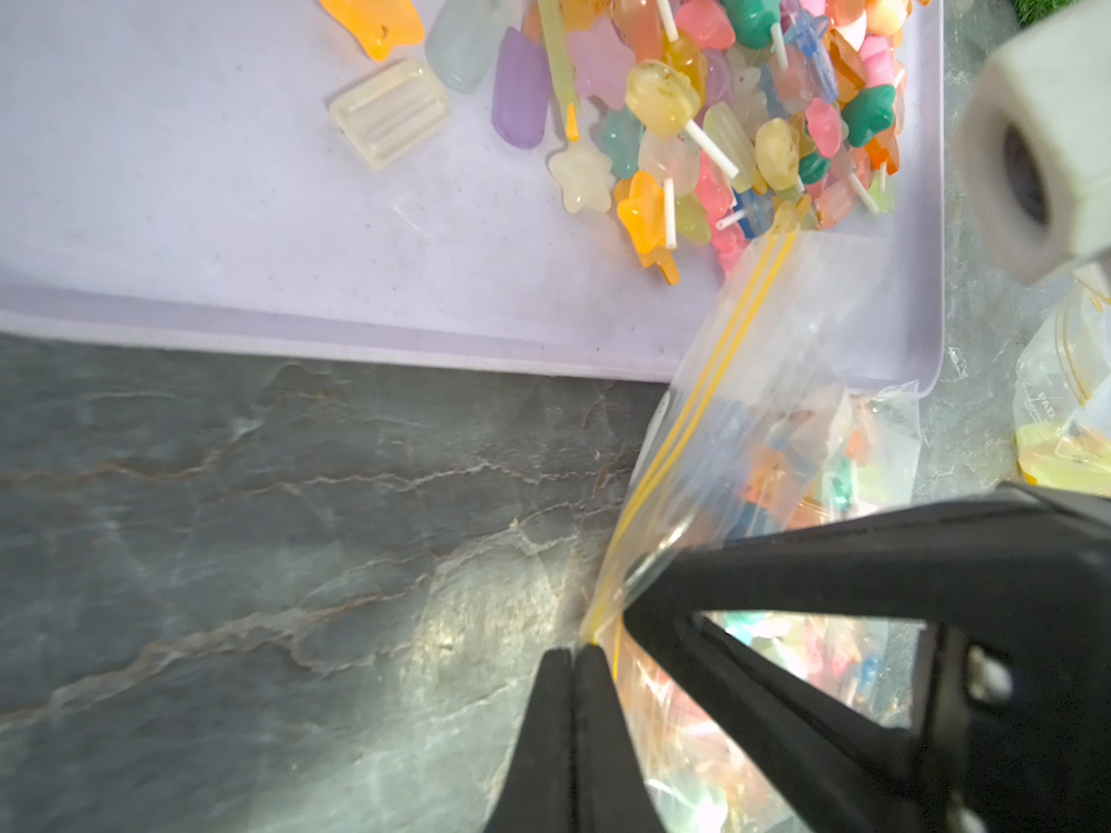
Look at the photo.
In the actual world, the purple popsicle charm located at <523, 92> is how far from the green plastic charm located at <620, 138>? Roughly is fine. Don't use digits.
thirty-one millimetres
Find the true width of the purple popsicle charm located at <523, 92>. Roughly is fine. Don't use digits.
sixteen millimetres
